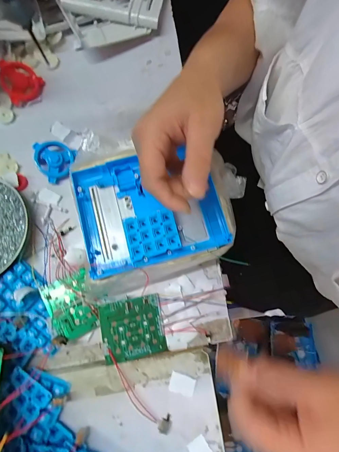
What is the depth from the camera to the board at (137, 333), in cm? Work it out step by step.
Edges: (101, 333), (162, 322)
Physical size parallel to the image plane ≈ 7.5 cm
Size in the image = √((162 - 101)² + (333 - 322)²) = 62 px
Focal length ≈ 260 px
Depth = focal length · physical size / size in the image = 260 · 7.5 / 62 = 31.5 cm
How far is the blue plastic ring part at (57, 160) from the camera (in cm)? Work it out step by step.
Edges: (33, 156), (76, 156)
Physical size parallel to the image plane ≈ 5.7 cm
Size in the image = 76 - 33 = 43 px
Depth = focal length · physical size / size in the image = 260 · 5.7 / 43 = 34.5 cm
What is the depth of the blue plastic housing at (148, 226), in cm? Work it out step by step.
Edges: (80, 226), (216, 191)
Physical size parallel to the image plane ≈ 16.9 cm
Size in the image = √((216 - 80)² + (226 - 191)²) = 140 px
Depth = focal length · physical size / size in the image = 260 · 16.9 / 140 = 31.4 cm
